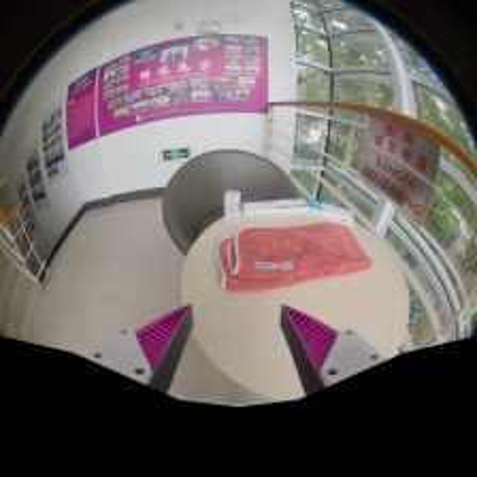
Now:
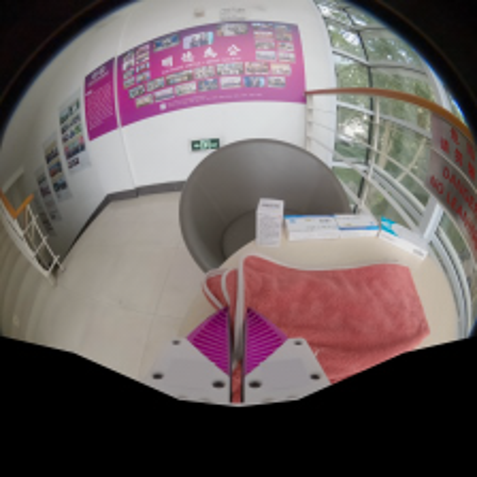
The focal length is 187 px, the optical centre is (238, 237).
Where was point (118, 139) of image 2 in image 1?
[96, 149]
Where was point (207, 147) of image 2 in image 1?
[177, 157]
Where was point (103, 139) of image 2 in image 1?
[81, 149]
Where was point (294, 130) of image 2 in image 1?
[256, 139]
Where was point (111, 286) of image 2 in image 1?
[98, 285]
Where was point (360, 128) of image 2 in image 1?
[321, 132]
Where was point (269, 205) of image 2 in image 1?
[232, 194]
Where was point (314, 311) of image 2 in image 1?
[259, 244]
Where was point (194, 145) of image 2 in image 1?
[166, 155]
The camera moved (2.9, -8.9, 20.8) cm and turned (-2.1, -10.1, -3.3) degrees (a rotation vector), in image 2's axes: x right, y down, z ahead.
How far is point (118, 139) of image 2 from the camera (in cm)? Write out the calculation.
In image 1: (96, 149)
Lens distortion: too large to triangulate
Estimated depth ≈ 178.7 cm
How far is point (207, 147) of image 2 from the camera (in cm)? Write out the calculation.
In image 1: (177, 157)
Lens distortion: too large to triangulate
Estimated depth ≈ 196.3 cm
